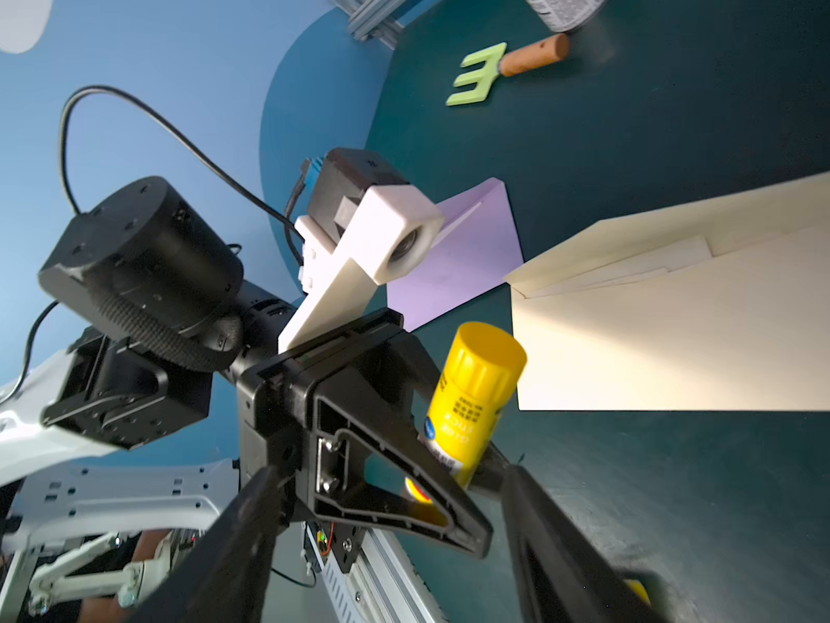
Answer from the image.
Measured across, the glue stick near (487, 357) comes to 22 millimetres.
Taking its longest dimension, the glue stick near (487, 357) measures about 49 millimetres.
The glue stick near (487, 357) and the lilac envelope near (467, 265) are 303 millimetres apart.
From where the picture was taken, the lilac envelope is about 404 millimetres away.
